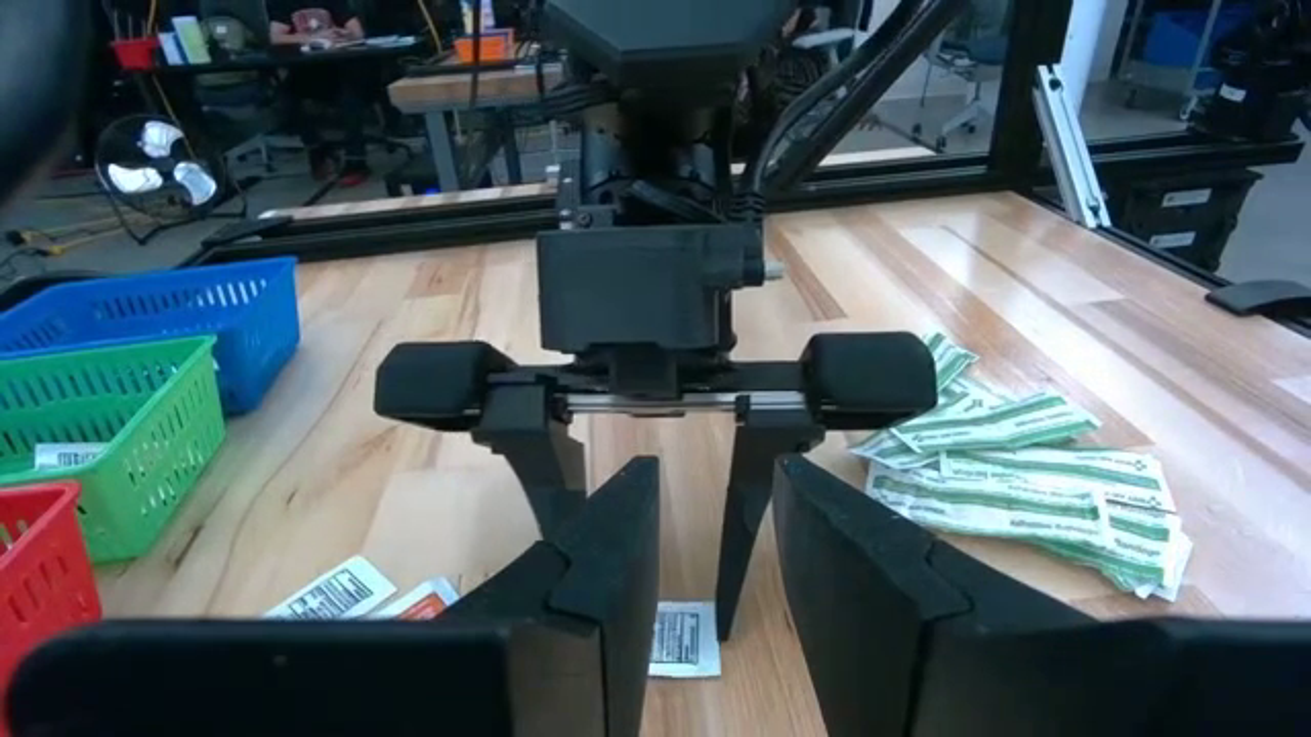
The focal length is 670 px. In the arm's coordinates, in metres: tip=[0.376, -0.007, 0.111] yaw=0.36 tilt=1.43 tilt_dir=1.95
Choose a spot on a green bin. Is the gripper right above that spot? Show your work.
Green bin: at (103, 385)
Going straight down, the gripper lands: below the image
Offset right in the image ≈ -0.307 m
Offset up in the image ≈ 0.206 m
Image right, in the arm's axes = (cos(yaw), sin(yaw)) = (cos(0.36), sin(0.36)) = (0.936, 0.352)
Image up, in the arm's axes = (-sin(yaw), cos(yaw)) = (-0.352, 0.936)
Move = offset right · image right + offset up · image up = -0.307 · (0.936, 0.352) + 0.206 · (-0.352, 0.936) = (-0.360, 0.085) m
New position = tip + move = (0.376, -0.007) + (-0.360, 0.085) = (0.016, 0.078) m
Length of the move = √((-0.360)² + 0.085²) = 0.370 m
Lined up (within 0.02 m)? 0.370 ≥ 0.02, so no
